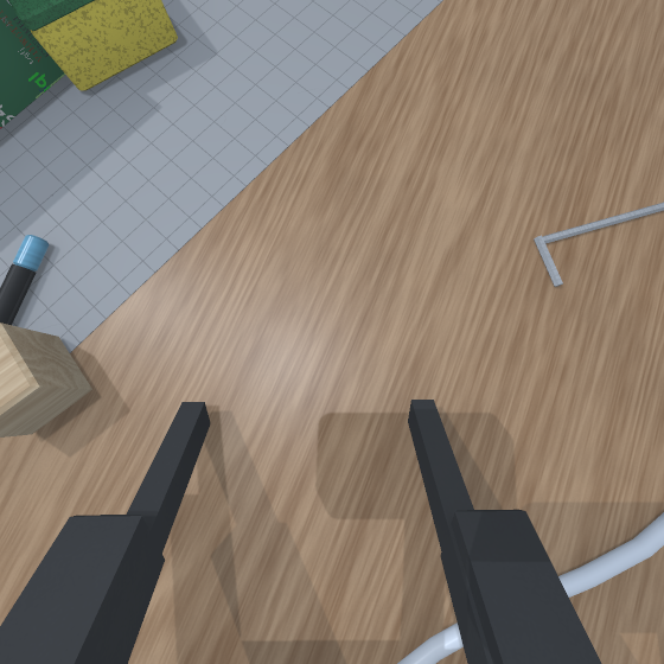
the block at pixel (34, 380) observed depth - 12 cm.
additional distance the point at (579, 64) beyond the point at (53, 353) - 4 cm.
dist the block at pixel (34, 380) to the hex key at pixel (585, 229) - 23 cm.
